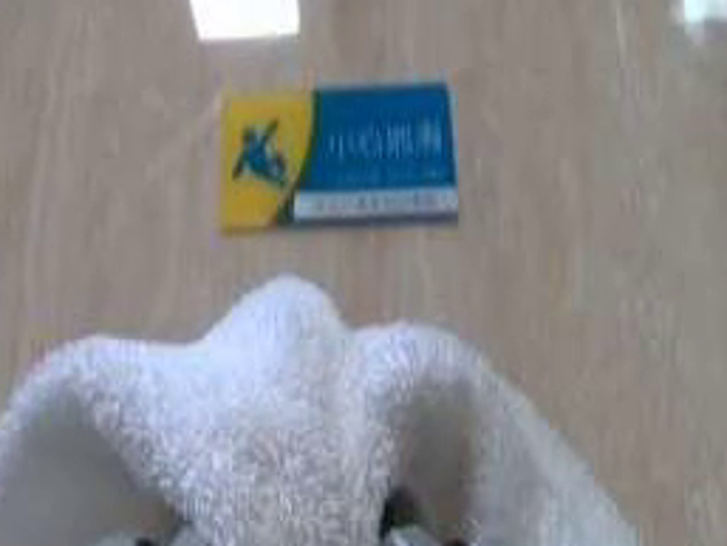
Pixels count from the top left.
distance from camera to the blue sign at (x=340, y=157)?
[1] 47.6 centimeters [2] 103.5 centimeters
1
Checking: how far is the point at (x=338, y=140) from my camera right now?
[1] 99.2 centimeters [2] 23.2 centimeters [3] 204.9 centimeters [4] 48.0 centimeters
4
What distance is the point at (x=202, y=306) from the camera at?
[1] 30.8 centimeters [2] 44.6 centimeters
2
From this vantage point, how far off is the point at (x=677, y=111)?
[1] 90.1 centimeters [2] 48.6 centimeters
2
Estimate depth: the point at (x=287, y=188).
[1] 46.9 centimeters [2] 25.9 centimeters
1
